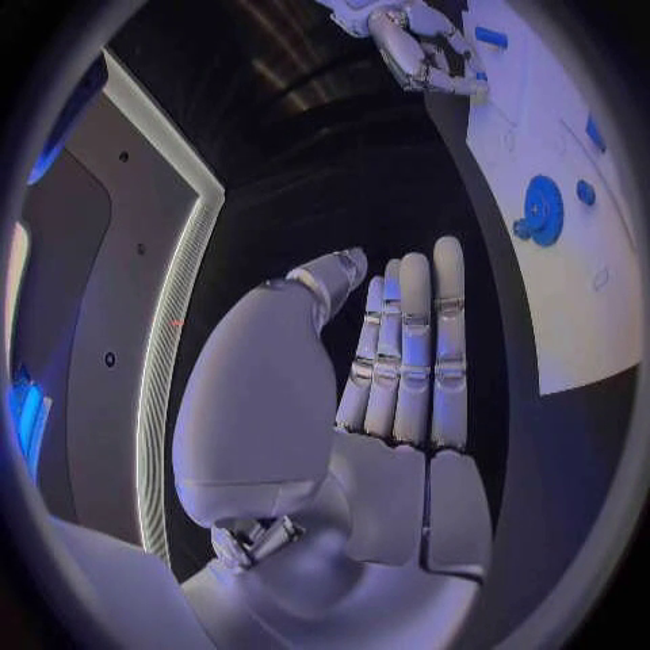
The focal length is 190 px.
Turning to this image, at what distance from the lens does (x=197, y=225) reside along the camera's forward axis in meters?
1.072

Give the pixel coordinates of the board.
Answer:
(584, 297)

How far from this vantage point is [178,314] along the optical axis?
1001 mm

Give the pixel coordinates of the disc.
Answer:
(542,210)
